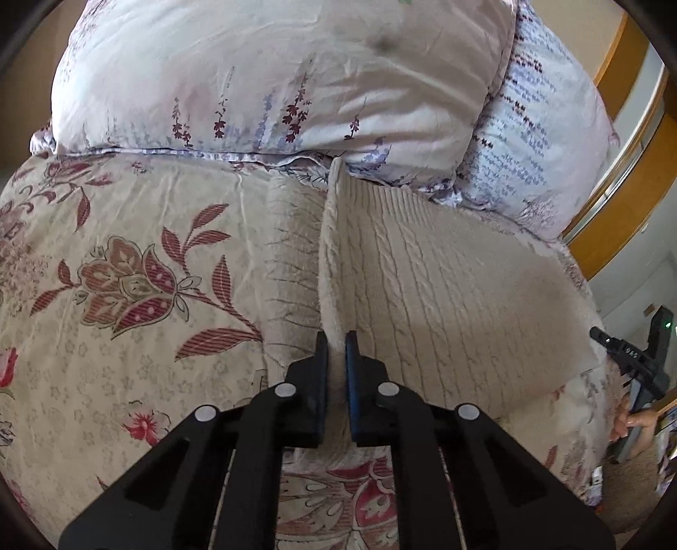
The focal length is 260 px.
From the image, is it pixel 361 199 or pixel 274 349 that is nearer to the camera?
pixel 274 349

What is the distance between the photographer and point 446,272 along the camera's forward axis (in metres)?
0.203

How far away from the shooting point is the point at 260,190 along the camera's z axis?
8.12 inches

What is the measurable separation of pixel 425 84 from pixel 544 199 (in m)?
0.331

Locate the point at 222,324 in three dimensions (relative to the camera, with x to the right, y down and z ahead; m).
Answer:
(-0.064, 0.027, 0.133)

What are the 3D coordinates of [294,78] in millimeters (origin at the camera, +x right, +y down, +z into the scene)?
(-33, -155, 159)

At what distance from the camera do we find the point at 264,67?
144 millimetres

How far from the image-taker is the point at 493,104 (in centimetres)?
26.2

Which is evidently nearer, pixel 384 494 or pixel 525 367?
pixel 384 494

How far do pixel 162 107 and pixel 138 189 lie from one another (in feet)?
0.237

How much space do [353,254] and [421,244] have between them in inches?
2.78

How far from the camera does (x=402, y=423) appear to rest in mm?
63

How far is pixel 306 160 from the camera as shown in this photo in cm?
25.1

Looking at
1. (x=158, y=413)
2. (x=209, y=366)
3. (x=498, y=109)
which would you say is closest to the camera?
(x=158, y=413)

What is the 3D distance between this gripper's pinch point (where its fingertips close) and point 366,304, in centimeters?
3.6

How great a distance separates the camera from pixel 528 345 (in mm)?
183

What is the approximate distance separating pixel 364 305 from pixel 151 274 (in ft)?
0.444

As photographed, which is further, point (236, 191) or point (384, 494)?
point (236, 191)

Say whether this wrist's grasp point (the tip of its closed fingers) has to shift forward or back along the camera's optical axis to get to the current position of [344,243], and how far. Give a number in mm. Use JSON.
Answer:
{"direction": "forward", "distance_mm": 54}

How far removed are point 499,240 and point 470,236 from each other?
74 mm

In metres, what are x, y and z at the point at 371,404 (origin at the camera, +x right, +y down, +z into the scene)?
(0.011, 0.040, 0.074)

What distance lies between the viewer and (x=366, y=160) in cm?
24.5

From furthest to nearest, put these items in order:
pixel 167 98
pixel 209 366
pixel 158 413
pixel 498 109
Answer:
pixel 498 109
pixel 167 98
pixel 209 366
pixel 158 413

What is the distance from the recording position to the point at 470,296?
0.194 meters

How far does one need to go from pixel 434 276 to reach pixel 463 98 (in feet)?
0.720

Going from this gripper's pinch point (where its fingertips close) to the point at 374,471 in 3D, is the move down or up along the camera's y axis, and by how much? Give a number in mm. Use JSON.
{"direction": "down", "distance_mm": 70}

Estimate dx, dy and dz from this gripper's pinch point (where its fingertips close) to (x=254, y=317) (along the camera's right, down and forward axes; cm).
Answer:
(-4.8, -1.1, 1.2)
